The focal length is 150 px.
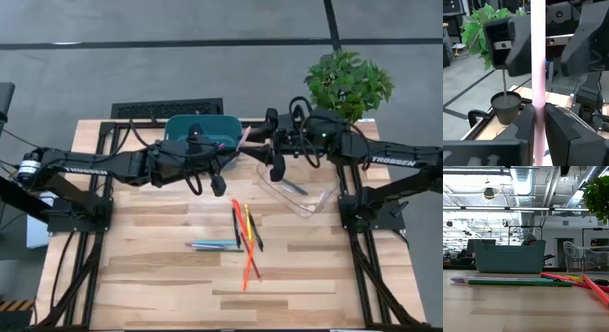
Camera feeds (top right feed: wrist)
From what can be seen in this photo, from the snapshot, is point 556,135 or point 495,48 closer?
point 556,135

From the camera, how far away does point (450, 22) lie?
3497 millimetres

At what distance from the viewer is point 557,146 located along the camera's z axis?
2.82 inches

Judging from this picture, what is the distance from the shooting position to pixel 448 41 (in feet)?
10.455

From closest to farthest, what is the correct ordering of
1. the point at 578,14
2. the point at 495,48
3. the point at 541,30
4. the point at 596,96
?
the point at 541,30 → the point at 578,14 → the point at 495,48 → the point at 596,96

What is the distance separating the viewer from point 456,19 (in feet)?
11.641

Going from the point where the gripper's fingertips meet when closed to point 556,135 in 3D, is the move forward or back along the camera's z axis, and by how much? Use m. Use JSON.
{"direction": "back", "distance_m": 0.036}

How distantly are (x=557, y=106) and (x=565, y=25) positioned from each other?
557 millimetres

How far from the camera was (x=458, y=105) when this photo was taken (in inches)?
77.41

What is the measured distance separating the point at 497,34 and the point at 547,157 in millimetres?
408

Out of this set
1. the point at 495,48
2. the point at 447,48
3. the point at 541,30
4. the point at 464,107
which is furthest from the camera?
the point at 447,48

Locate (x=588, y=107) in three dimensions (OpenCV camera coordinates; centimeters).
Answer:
(23.1, 9.2, 55.5)

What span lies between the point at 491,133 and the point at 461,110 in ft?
4.930

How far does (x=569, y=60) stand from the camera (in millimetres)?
90

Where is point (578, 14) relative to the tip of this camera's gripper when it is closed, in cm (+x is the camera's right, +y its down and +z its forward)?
(4.3, -8.8, 4.0)

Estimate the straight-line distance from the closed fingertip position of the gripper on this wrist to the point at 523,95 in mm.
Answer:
662

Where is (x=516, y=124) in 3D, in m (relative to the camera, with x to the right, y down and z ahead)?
(-0.005, 0.020, 0.072)

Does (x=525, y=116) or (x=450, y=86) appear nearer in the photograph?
(x=525, y=116)

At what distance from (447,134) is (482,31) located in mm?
1543

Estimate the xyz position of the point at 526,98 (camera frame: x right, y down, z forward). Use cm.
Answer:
(0.3, 7.4, 71.3)

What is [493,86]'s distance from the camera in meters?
2.385

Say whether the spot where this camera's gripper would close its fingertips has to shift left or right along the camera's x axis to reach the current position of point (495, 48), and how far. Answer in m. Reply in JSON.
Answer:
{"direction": "left", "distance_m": 0.048}

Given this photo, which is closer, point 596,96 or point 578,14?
point 578,14

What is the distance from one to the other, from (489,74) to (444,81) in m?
0.781

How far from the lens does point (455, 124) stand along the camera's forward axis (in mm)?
1664

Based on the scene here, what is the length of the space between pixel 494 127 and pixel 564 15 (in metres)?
0.522

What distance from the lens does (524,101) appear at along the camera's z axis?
69.3 cm
